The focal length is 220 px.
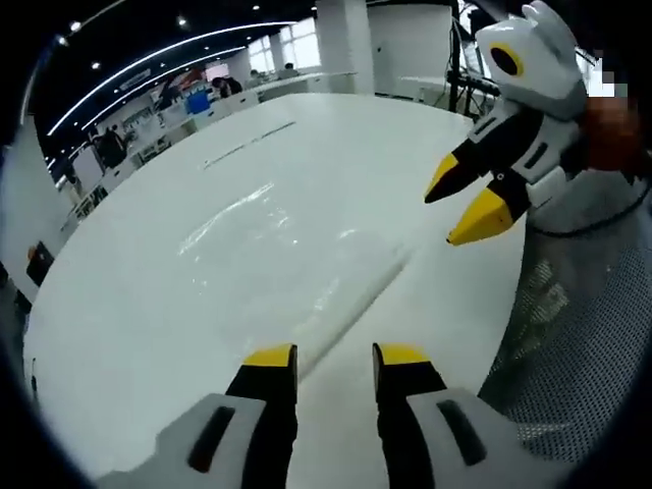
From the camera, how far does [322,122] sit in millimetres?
503

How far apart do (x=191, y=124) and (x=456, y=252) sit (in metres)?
2.42

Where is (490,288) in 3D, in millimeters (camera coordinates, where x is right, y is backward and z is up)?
(156, -167, -39)

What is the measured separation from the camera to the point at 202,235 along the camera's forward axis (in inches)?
10.54

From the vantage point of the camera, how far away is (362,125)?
1.512 feet

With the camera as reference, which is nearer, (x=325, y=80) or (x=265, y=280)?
(x=265, y=280)

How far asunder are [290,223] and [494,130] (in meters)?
0.24

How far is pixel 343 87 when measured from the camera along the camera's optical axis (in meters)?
2.63

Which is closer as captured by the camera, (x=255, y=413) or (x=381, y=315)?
(x=255, y=413)

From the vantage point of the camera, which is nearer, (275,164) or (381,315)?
(381,315)

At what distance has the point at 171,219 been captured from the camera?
0.31 m

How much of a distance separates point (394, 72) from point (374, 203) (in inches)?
168.91

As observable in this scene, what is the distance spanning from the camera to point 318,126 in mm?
484

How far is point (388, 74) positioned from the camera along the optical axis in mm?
2986

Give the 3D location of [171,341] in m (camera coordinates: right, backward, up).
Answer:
(-0.168, -0.164, -0.098)

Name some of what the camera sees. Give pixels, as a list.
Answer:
- white counter [132,306]

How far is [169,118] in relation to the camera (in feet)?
4.63

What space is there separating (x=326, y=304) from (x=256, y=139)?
49.1cm
